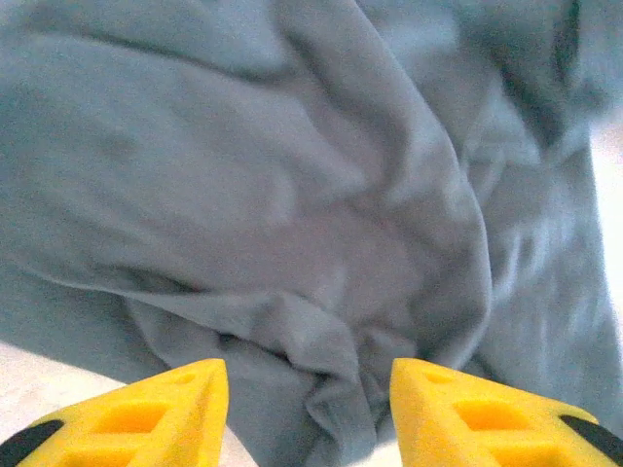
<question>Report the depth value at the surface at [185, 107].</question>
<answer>19.2 cm</answer>
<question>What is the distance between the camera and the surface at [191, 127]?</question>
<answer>19.3 cm</answer>
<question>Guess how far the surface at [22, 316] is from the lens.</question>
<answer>19.2 cm</answer>
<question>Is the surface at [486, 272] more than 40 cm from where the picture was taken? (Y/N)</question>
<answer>N</answer>
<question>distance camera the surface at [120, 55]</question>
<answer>18.4 cm</answer>
